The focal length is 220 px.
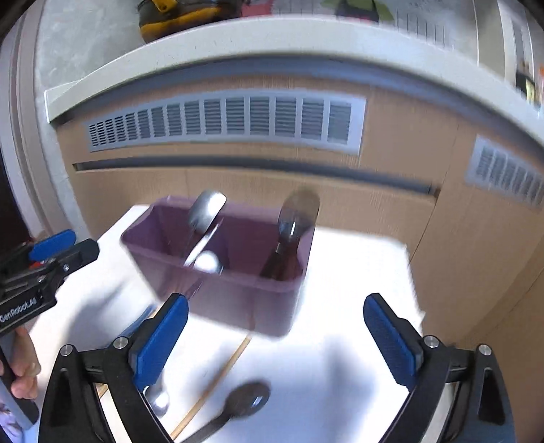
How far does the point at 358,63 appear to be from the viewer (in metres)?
0.213

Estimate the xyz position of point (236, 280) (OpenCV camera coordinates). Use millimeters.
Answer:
(-26, 42, 155)

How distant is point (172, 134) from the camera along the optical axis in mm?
330

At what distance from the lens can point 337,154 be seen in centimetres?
29.0

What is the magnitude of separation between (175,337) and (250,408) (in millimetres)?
123

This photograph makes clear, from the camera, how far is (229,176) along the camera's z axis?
353 millimetres

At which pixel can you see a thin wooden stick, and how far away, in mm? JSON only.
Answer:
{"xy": [212, 384], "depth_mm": 161}

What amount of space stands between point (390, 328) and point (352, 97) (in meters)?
0.271

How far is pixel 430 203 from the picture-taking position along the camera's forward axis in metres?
0.284

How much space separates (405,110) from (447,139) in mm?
78

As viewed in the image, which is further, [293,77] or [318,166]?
[318,166]

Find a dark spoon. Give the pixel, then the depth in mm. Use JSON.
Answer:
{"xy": [241, 405], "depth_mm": 142}

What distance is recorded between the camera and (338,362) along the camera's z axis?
6.96 inches

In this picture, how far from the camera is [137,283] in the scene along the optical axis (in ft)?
0.846

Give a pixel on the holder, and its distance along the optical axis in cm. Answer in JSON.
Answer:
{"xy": [241, 300], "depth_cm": 17.1}

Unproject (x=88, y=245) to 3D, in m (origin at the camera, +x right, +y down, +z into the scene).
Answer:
(-0.147, 0.017, 0.133)

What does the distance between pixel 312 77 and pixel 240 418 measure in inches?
14.94

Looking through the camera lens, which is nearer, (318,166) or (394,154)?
(394,154)

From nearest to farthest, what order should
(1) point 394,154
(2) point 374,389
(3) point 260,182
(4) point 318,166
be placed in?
1. (2) point 374,389
2. (1) point 394,154
3. (4) point 318,166
4. (3) point 260,182

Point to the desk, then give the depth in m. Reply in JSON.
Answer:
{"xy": [349, 275], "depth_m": 0.271}

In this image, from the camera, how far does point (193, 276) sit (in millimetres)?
169
